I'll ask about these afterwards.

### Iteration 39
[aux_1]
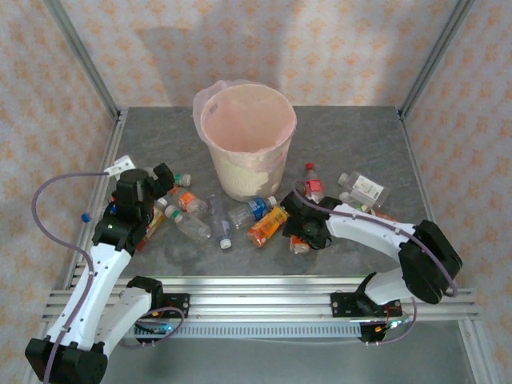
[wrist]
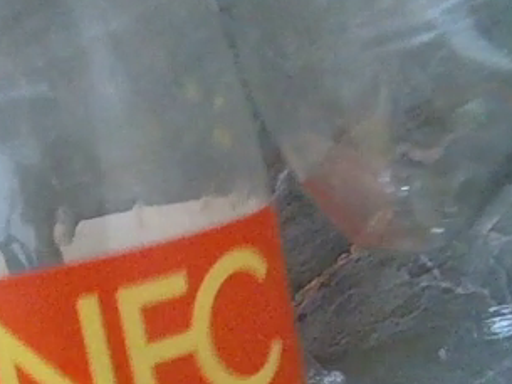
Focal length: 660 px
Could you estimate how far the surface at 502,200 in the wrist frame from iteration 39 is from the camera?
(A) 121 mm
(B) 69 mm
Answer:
(A)

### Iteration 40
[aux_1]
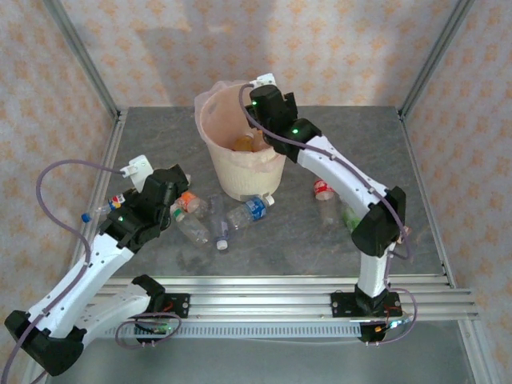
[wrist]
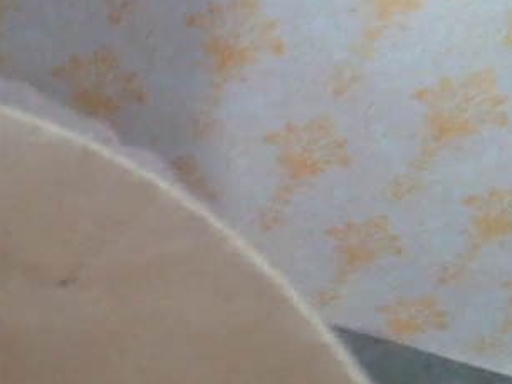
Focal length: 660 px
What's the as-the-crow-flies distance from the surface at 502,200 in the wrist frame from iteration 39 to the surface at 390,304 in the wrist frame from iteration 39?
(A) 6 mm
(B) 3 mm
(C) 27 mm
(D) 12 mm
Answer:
(C)
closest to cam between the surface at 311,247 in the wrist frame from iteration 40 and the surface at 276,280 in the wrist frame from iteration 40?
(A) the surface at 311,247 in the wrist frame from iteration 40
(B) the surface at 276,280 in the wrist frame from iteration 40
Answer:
(B)
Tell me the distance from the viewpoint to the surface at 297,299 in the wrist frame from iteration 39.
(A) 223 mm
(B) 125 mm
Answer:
(B)
